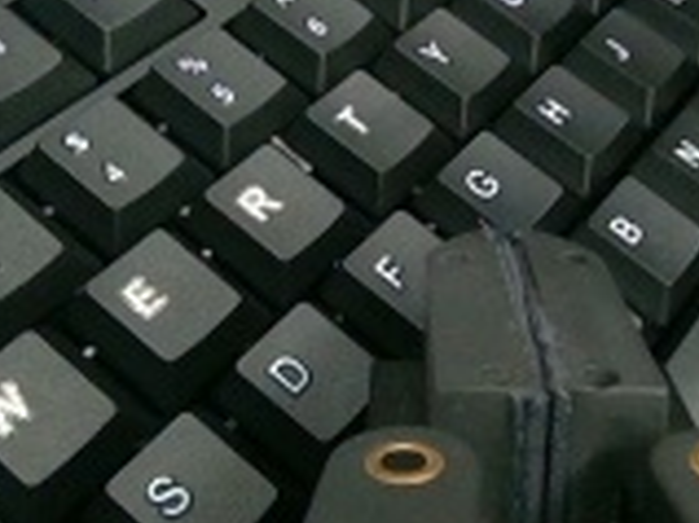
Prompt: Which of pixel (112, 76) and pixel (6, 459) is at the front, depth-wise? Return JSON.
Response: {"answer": "pixel (6, 459)"}

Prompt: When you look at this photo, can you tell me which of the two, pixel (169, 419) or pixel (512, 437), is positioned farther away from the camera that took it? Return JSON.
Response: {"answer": "pixel (169, 419)"}

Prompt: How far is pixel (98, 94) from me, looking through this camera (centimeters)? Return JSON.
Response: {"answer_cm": 13.1}

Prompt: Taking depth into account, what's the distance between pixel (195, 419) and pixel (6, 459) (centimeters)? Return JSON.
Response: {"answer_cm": 1.9}

